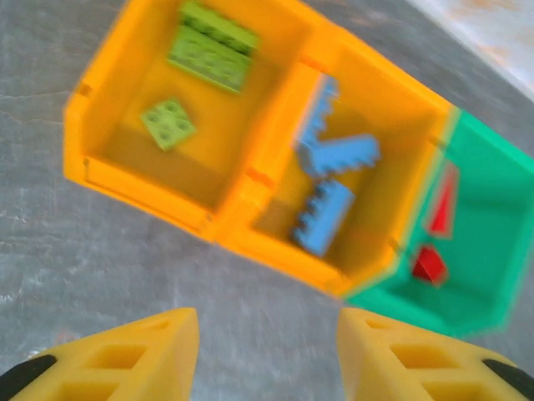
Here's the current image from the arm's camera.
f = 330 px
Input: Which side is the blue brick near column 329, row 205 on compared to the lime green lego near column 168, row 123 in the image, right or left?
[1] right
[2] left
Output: 1
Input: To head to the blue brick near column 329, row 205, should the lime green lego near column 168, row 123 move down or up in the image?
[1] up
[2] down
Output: 2
